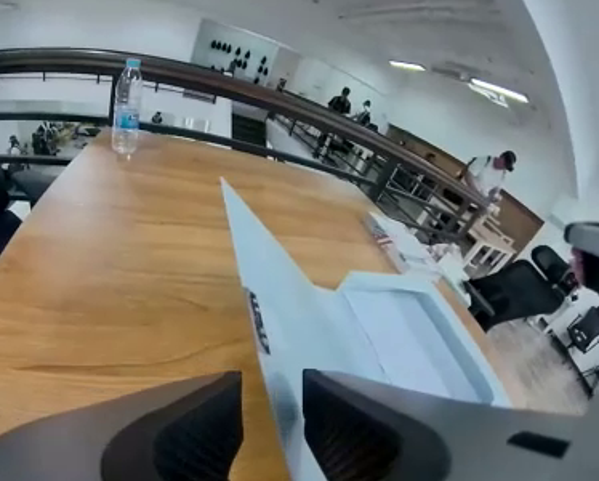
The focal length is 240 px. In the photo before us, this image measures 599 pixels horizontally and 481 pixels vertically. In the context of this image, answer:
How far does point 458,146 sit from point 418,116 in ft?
4.747

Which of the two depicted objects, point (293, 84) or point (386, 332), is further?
point (293, 84)

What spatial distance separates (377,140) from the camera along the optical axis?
110.2cm

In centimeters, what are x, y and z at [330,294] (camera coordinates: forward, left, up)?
(40.4, -5.4, -9.1)

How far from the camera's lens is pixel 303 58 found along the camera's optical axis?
565.9cm

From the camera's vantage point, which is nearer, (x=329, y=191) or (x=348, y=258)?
(x=348, y=258)

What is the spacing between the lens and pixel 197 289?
30.4 centimetres

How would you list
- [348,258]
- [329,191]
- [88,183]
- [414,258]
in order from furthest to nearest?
[329,191]
[414,258]
[348,258]
[88,183]

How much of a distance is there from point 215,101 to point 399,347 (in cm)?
679.9

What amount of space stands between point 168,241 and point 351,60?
7.577m

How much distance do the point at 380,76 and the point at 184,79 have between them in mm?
7611

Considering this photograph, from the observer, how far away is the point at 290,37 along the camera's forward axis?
5.172m

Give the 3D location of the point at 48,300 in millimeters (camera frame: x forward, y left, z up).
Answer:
(186, 287, -66)

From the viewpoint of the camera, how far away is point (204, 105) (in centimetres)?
528.7

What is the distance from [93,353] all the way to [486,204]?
2.499 metres

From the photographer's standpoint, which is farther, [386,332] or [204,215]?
[204,215]

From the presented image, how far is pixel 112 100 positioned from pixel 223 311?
2.831ft

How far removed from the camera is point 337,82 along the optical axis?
243.98 inches

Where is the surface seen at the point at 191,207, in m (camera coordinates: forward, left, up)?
(0.443, 0.212, 0.067)

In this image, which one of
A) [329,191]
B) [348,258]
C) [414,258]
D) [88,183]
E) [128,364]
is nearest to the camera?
[128,364]

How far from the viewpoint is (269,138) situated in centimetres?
606.9

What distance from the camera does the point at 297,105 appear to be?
897 mm

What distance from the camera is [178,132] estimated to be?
80.1 cm
